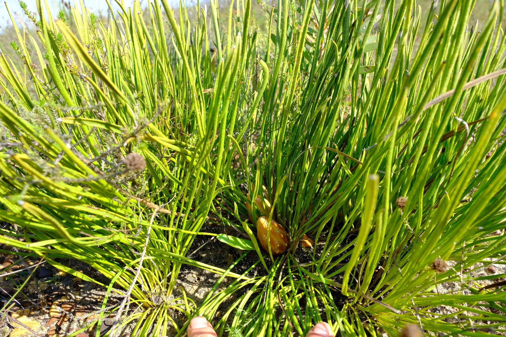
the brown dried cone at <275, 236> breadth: 0.030 meters
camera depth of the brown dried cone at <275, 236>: 0.343 meters
